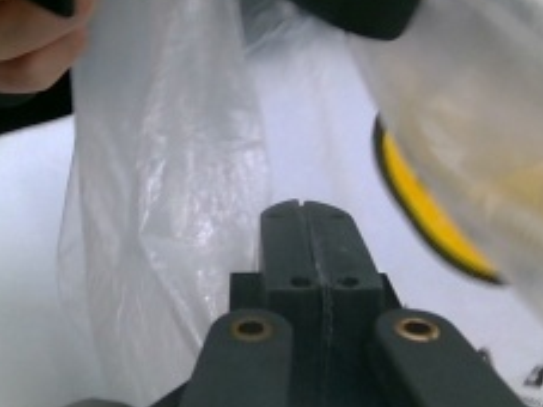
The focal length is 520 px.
Question: Depth of pixel (x=15, y=209) from the viewer? Answer in a sentence.
Answer: Pixel (x=15, y=209) sits about 38.9 centimeters away.

Question: Is pixel (x=278, y=367) at less than 5 centimeters from the camera?
Answer: No

Question: In terms of distance to the camera, which is greater: pixel (x=49, y=259) or pixel (x=352, y=367)? Answer in a sentence.
Answer: Pixel (x=49, y=259) lies farther out.

Question: Camera distance of pixel (x=285, y=283)? Tell me briefly.
Answer: 8.4 centimeters.

Question: Camera distance of pixel (x=343, y=355)? Tell me briefly.
Answer: About 8.0 centimeters.

